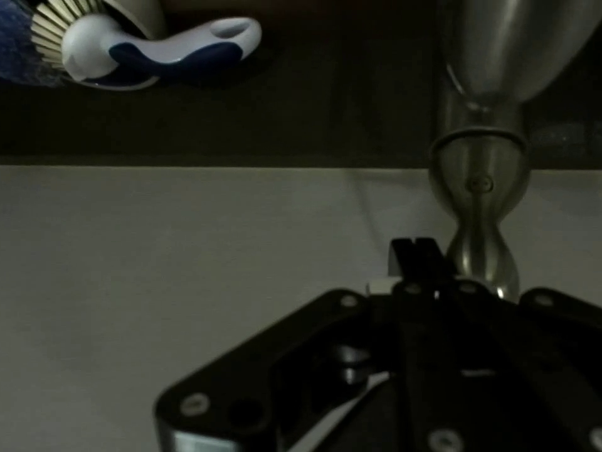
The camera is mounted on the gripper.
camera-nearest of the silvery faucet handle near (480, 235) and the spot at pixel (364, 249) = silvery faucet handle near (480, 235)
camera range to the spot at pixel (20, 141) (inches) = 17
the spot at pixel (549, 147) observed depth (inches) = 12
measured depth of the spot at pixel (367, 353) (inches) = 5
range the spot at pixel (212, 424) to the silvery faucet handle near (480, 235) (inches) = 5
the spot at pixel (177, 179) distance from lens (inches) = 16
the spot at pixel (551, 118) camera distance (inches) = 12
